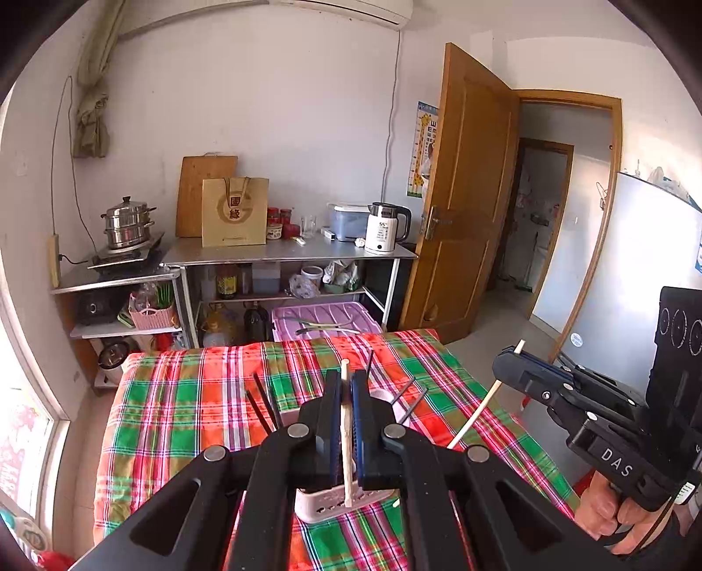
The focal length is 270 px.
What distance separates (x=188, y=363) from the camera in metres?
0.49

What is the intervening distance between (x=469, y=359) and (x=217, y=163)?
6.666 feet

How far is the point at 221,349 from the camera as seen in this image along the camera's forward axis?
1.829ft

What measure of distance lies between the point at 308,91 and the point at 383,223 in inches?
35.26

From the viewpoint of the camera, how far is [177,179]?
1102 mm

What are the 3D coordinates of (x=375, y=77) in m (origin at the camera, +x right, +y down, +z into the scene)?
(0.164, -1.376, 1.172)

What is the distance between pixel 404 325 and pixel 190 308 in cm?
116.0

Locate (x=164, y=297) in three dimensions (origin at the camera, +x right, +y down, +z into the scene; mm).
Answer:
(-800, -46, 983)

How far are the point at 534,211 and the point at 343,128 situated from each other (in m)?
3.12

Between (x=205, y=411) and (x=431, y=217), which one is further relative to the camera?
(x=431, y=217)

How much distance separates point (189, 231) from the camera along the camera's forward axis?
1.21m

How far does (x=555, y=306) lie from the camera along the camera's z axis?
221.2 centimetres

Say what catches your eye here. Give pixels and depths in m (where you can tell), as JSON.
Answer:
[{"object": "wooden door", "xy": [465, 198], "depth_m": 1.332}, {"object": "purple bin", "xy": [325, 321], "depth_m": 1.421}, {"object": "plaid tablecloth", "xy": [184, 409], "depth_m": 0.393}, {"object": "pale wooden chopstick", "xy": [348, 461]}, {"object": "kettle", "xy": [384, 229], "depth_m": 1.206}, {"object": "white utensil holder", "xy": [320, 505], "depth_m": 0.250}]

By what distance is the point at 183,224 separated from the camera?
46.32 inches

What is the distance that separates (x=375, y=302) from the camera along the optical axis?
1553mm

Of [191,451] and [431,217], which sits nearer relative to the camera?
[191,451]

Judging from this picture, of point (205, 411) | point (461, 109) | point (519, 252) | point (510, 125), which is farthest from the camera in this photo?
point (519, 252)

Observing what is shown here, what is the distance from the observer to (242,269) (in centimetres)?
136.8
